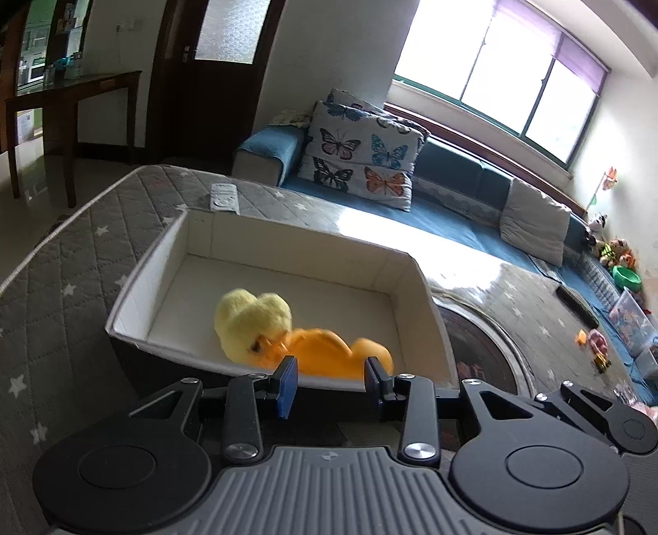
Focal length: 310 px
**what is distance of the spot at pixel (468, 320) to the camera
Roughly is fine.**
Estimated at 17 in.

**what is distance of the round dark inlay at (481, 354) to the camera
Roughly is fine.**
Estimated at 15 in.

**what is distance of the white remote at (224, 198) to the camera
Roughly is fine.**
Estimated at 18 in.

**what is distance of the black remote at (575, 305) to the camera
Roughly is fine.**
Estimated at 23 in.

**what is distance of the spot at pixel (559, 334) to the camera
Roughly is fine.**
Estimated at 19 in.

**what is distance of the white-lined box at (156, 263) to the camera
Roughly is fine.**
Estimated at 10 in.

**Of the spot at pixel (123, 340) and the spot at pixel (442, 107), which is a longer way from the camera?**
I'd go with the spot at pixel (442, 107).

